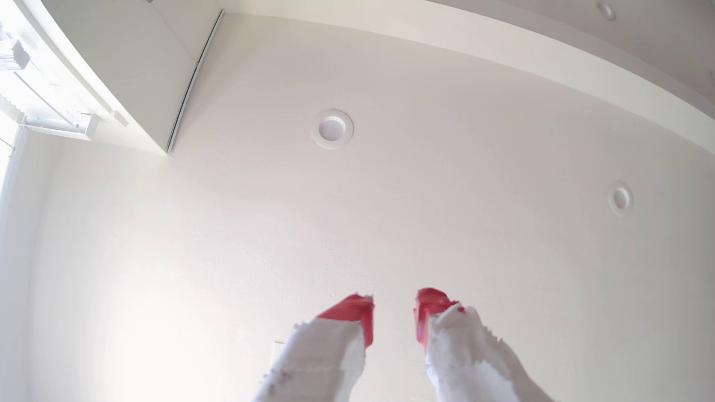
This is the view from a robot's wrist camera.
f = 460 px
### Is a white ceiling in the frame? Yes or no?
yes

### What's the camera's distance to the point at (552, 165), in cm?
The point at (552, 165) sits about 113.8 cm away.

